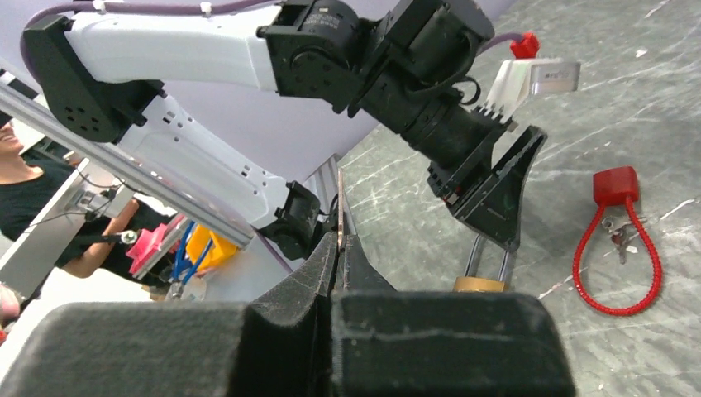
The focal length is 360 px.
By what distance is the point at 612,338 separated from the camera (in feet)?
0.929

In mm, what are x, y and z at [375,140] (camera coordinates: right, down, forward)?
(38, -115, 732)

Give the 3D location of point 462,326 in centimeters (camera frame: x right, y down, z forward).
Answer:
(1.0, 1.2, 3.2)

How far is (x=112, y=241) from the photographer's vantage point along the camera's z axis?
1.374 meters

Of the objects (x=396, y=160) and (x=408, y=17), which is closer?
(x=408, y=17)

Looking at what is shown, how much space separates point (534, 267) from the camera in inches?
14.14

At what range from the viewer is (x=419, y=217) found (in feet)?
1.691

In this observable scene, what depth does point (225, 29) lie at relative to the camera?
28.0 cm

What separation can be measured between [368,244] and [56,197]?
703 millimetres

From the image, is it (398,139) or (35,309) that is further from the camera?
(35,309)

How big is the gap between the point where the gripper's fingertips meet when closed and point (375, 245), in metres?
0.401

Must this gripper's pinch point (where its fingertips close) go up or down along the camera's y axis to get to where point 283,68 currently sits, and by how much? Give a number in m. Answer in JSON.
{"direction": "up", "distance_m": 0.121}

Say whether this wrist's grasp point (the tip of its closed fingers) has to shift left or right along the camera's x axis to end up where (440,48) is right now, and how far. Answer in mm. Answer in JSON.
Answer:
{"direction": "right", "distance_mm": 66}

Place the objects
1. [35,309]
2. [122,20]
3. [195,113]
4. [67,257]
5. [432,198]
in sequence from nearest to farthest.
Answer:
[122,20], [432,198], [195,113], [67,257], [35,309]

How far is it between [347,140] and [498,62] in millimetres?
343

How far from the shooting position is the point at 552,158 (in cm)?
42.0

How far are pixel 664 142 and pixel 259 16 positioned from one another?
39.1 centimetres

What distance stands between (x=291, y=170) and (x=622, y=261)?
0.649 m

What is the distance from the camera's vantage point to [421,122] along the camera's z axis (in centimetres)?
30.4

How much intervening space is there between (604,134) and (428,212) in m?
0.227

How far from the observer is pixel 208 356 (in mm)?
31

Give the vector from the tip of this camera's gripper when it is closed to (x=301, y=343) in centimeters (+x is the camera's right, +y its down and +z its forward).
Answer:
(-0.2, 0.1, -10.1)

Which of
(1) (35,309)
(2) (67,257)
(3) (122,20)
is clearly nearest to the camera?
(3) (122,20)

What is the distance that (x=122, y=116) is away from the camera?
36.1cm

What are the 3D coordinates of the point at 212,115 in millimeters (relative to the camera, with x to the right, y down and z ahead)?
(-288, -162, 711)

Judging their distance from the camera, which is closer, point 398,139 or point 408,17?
point 408,17

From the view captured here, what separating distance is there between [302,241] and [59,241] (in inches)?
27.78
